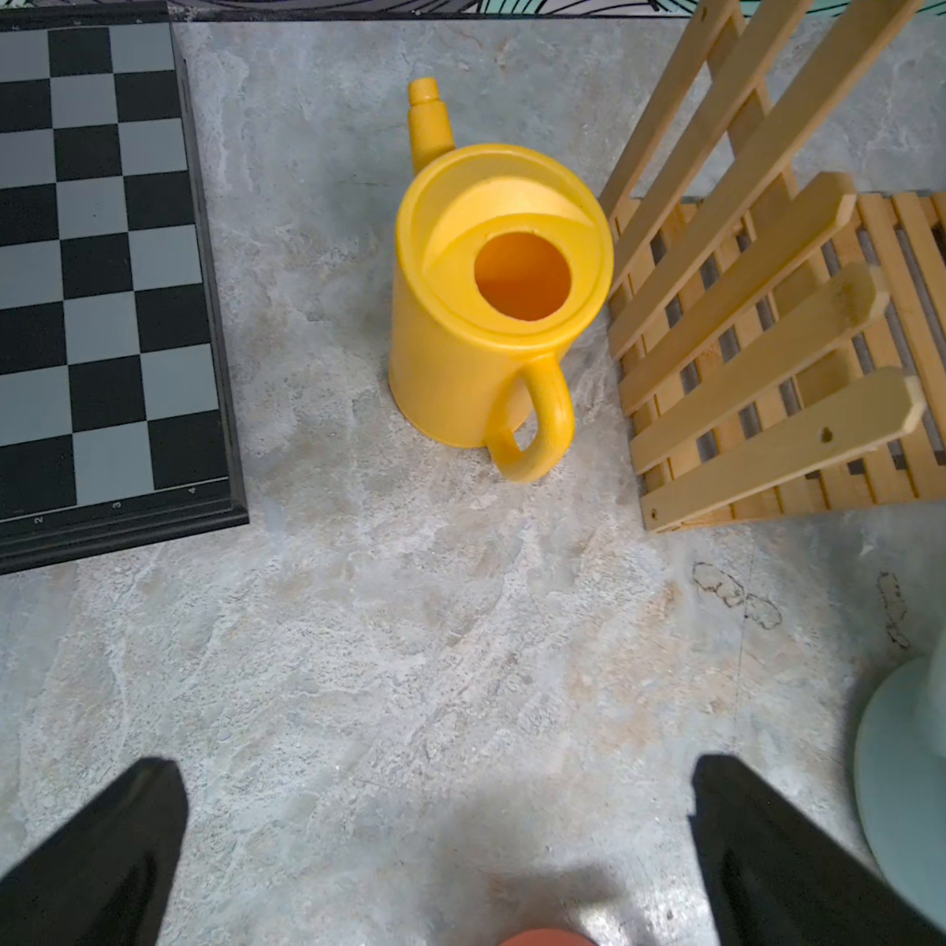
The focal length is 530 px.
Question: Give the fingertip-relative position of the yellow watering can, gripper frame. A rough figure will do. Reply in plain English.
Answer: 3 cm right, 7 cm up and 19 cm forward to get there.

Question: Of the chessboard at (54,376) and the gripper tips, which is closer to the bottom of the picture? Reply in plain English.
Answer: The gripper tips are nearer the bottom of the picture than the chessboard at (54,376).

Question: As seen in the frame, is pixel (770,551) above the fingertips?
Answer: Yes.

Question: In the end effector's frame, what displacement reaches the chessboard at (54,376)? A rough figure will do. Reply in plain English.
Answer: Shift 20 cm left, 1 cm up and 20 cm forward.

